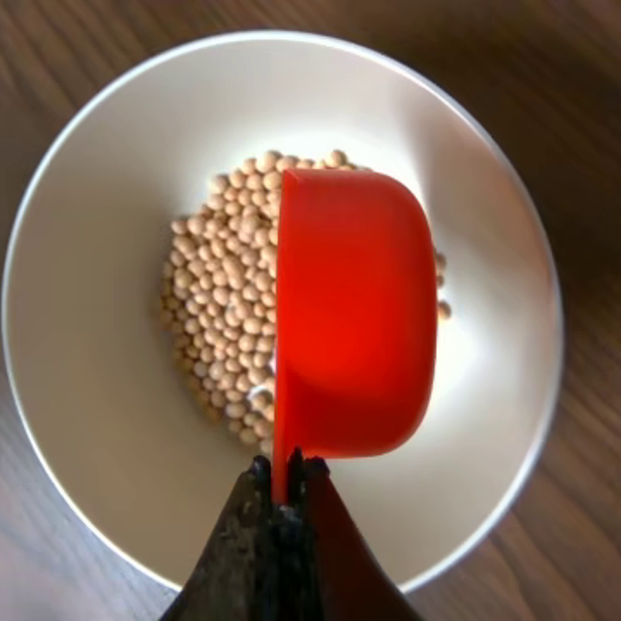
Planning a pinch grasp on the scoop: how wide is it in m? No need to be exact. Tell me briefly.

The scoop: about 0.03m.

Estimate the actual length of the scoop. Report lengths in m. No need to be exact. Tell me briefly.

Probably 0.05m.

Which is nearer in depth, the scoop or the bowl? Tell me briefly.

The scoop, by the look of it.

